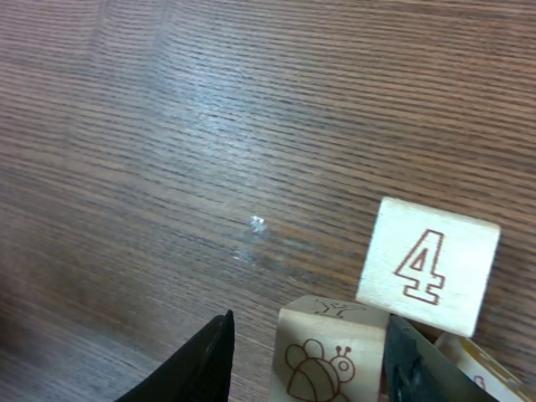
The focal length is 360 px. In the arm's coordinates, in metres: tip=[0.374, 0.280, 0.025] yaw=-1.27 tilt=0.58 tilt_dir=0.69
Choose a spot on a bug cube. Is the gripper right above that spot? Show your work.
Bug cube: at (331, 329)
Going straight down, the gripper lands at: (310, 331)
Gap right in the image ≈ 0.006 m
Gap up in the image ≈ 0.001 m
Image right, in the arm's axes = (cos(yaw), sin(yaw)) = (cos(-1.27), sin(-1.27)) = (0.296, -0.955)
Image up, in the arm's axes = (-sin(yaw), cos(yaw)) = (0.955, 0.296)
Move = gap right * image right + gap up * image up = 0.006 * (0.296, -0.955) + 0.001 * (0.955, 0.296) = (0.003, -0.005) m
New position = tip + move = (0.374, 0.280) + (0.003, -0.005) = (0.377, 0.275) m
Length of the move = sqrt(0.003^2 + (-0.005)^2) = 0.006 m
Lined up (within 0.02 m)? 0.006 < 0.02, so yes
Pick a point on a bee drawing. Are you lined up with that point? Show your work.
Bee drawing: at (318, 375)
Going straight down, the gripper lands at: (310, 331)
Gap right in the image ≈ 0.002 m
Gap up in the image ≈ -0.011 m
Image right, in the arm's axes = (cos(yaw), sin(yaw)) = (cos(-1.27), sin(-1.27)) = (0.296, -0.955)
Image up, in the arm's axes = (-sin(yaw), cos(yaw)) = (0.955, 0.296)
Move = gap right * image right + gap up * image up = 0.002 * (0.296, -0.955) + (-0.011) * (0.955, 0.296) = (-0.010, -0.005) m
New position = tip + move = (0.374, 0.280) + (-0.010, -0.005) = (0.364, 0.275) m
Length of the move = sqrt((-0.010)^2 + (-0.005)^2) = 0.011 m
Lined up (within 0.02 m)? 0.011 < 0.02, so yes
